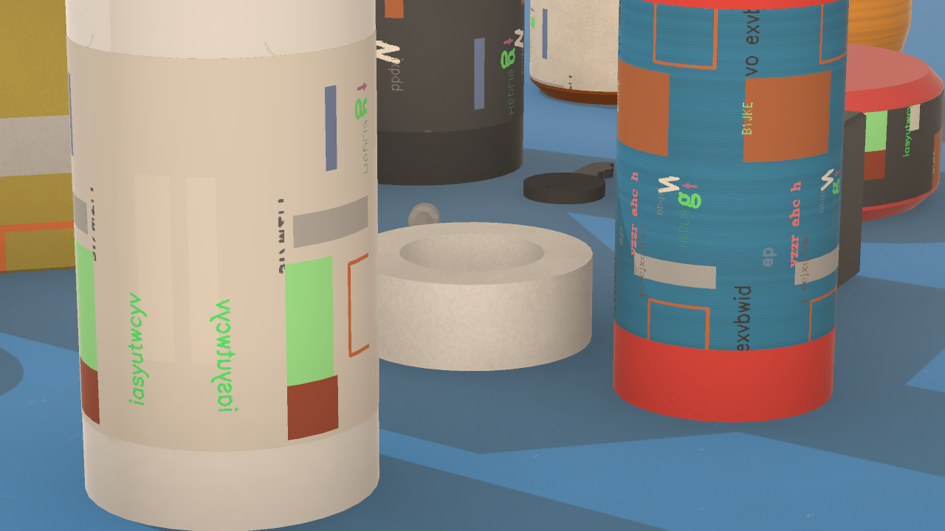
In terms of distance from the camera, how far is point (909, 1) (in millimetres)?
790

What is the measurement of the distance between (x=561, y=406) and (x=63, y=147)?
0.158m

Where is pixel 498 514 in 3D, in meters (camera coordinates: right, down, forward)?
(0.005, 0.045, 0.462)

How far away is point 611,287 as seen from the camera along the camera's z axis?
606 millimetres

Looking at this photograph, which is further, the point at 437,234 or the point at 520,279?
the point at 437,234

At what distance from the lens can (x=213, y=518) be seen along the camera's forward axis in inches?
17.81

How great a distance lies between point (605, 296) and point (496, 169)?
0.122 metres

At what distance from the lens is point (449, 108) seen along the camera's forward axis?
27.56 inches

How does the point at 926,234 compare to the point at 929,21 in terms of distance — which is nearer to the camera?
the point at 926,234

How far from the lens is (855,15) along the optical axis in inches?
30.30

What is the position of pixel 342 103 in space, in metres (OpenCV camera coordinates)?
(-0.023, -0.028, 0.444)

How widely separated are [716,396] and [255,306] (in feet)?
0.364

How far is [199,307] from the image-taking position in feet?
1.450

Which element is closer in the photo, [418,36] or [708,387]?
[708,387]

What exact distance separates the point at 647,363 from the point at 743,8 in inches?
2.98

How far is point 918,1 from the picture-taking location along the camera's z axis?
1.001 meters

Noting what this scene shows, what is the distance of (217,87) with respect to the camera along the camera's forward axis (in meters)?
0.432
